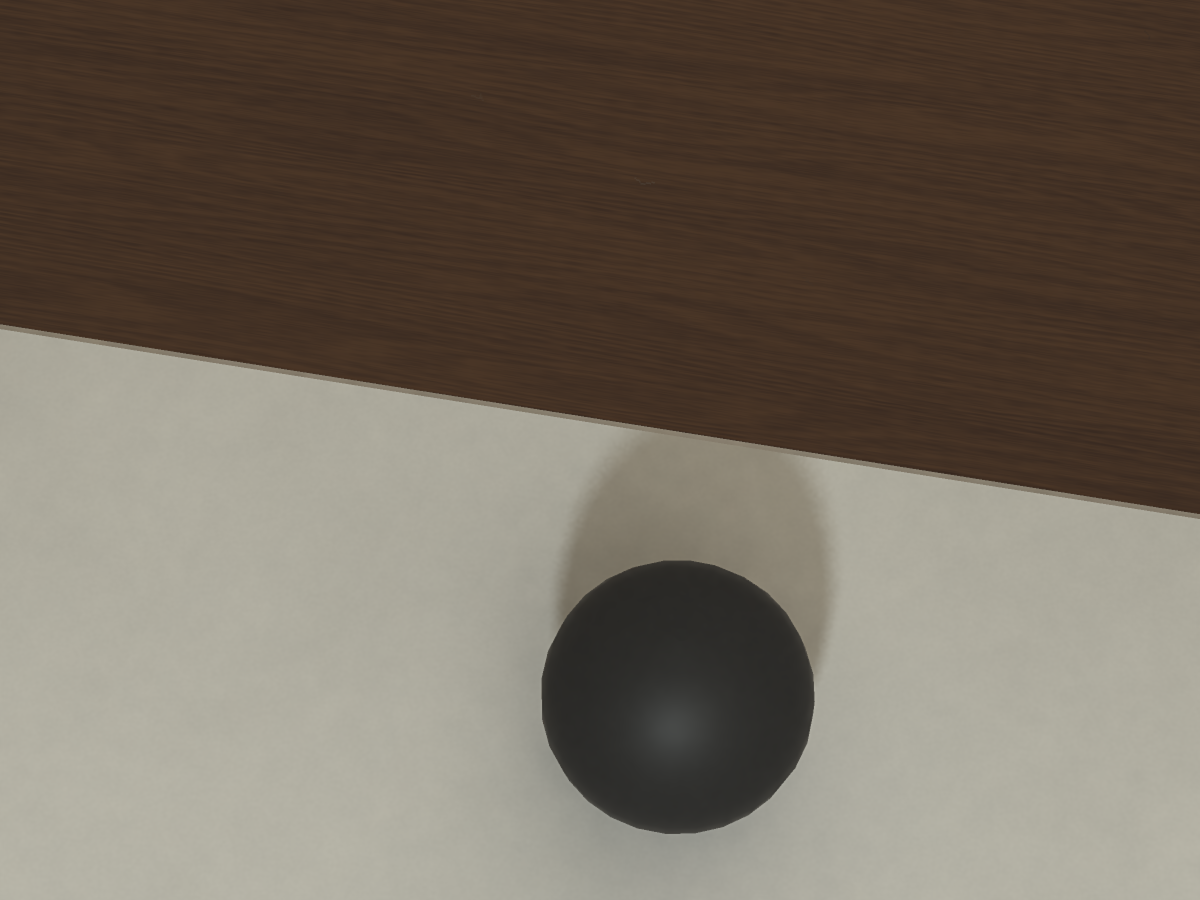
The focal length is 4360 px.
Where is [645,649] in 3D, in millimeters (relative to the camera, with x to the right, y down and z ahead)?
(6, 28, 616)

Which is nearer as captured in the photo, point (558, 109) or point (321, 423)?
point (321, 423)

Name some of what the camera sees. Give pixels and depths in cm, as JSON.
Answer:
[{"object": "ball", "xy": [677, 697], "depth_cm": 61.4}]

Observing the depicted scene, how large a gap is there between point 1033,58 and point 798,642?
0.940 meters

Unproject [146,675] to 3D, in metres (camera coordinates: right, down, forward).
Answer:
(-0.068, 0.034, 0.657)

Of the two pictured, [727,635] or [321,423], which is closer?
[727,635]

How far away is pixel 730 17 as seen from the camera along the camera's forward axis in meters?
1.553

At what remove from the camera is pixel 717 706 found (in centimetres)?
61.5

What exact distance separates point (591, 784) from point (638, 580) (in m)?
0.030

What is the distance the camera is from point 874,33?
1.550m

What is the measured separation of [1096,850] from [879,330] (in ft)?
2.794

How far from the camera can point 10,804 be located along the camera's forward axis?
0.646 m

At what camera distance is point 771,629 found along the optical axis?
62.3cm

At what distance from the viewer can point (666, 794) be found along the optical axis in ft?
2.030

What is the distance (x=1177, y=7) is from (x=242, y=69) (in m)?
0.334

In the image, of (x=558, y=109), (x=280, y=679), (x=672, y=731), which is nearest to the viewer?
(x=672, y=731)

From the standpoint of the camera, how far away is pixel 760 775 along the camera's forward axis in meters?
0.622

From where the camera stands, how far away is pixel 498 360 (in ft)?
4.863
